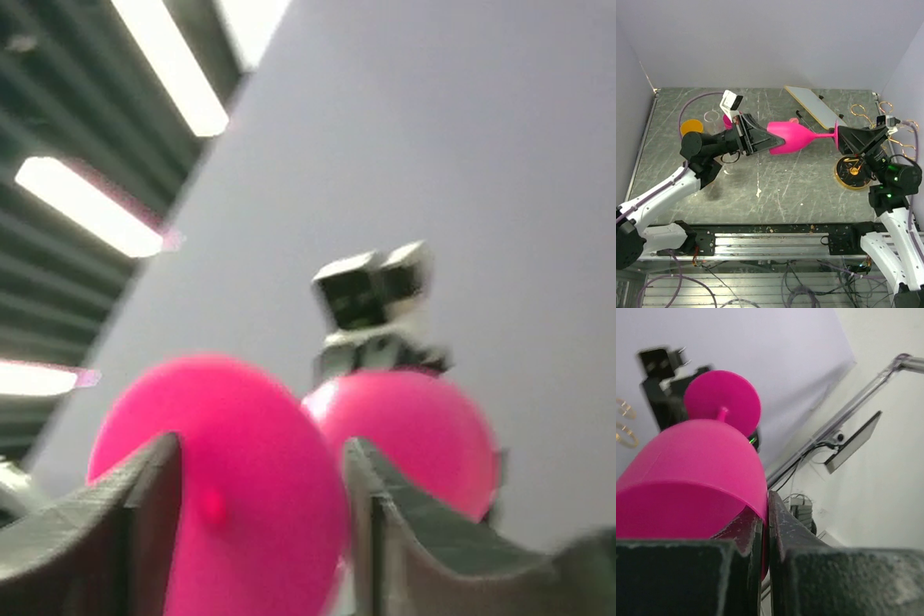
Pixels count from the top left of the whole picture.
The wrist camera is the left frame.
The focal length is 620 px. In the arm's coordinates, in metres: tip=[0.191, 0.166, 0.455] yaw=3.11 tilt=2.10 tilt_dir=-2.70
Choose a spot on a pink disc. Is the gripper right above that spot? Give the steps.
Pink disc: at (229, 531)
Where the gripper would land: (275, 438)
Gap right in the image ~ -0.024 m
Gap up in the image ~ 0.001 m
Image right, in the arm's axes = (cos(yaw), sin(yaw)) = (cos(3.11), sin(3.11)) = (-1.000, 0.032)
Image up, in the arm's axes = (-sin(yaw), cos(yaw)) = (-0.032, -1.000)
Move = gap right * image right + gap up * image up = -0.024 * (-1.000, 0.032) + 0.001 * (-0.032, -1.000) = (0.024, -0.002) m
Goal = tip + move = (0.191, 0.166) + (0.024, -0.002) = (0.215, 0.164) m
Distance to move = sqrt(0.024**2 + (-0.002)**2) = 0.024 m
Lined up (within 0.02 m)? 0.024 >= 0.02, so no
